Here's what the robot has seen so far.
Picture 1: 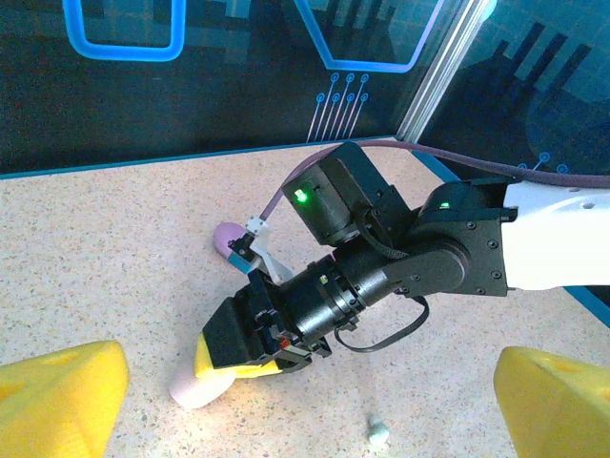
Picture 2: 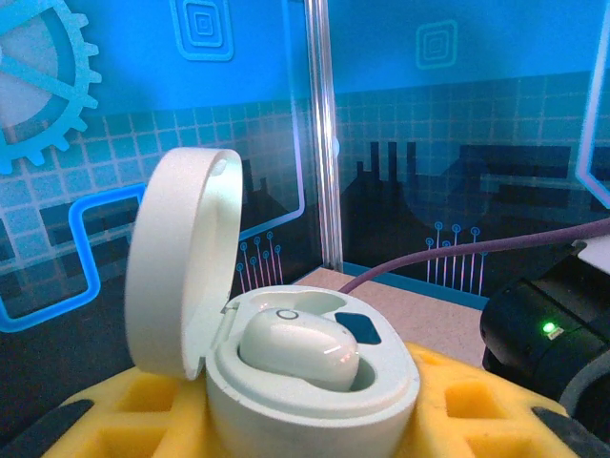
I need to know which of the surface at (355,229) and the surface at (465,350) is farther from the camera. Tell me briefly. I'd go with the surface at (355,229).
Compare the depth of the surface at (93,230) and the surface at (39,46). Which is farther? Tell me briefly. I'd go with the surface at (93,230).
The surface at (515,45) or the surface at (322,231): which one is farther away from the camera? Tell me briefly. The surface at (322,231) is more distant.
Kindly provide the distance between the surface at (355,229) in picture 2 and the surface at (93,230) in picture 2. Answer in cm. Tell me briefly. They're about 57.3 cm apart.
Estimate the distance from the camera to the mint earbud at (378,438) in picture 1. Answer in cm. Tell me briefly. Looks like 35.1 cm.
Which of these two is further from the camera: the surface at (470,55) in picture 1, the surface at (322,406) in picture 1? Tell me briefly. the surface at (470,55) in picture 1
